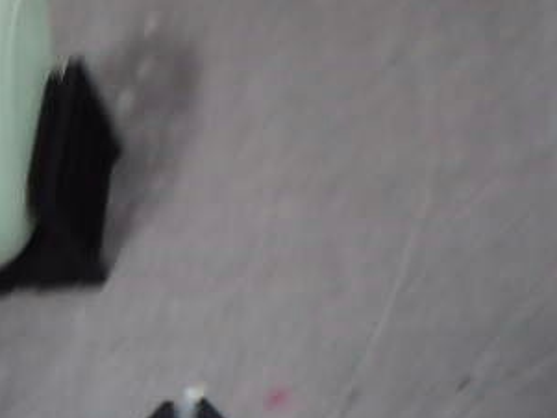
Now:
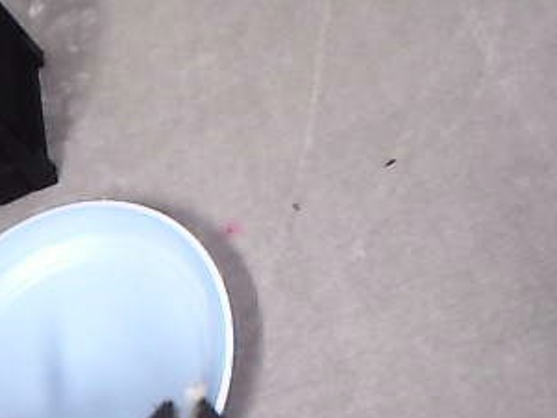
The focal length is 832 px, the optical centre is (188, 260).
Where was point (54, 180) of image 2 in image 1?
[101, 283]
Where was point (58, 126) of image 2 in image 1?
[118, 228]
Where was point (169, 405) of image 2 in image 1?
on the gripper
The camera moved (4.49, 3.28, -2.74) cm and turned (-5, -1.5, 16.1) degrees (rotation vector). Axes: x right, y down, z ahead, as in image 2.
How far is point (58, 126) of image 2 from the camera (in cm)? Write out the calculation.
Same point in image 1: (118, 228)
Lens distortion: small
With the camera's turn undone = (118, 228) rotated by (5, 1.5, -16.1) degrees = (123, 174)
Shift in x = 123 - 58 = 65 px
Pixels from centre = 123 - 188 = -65 px
Depth = (focal length * move right - pixels from centre * move ahead) / shift = (832 * 4.49 - (-65) * (-2.74)) / 65 = (3735.68 - 178.1) / 65 = 3557.58 / 65 = 54.7 cm
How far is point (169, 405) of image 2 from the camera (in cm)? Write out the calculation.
Same point in image 1: it moves with the camera, so can't triangulate
Depth ~ 12.6 cm
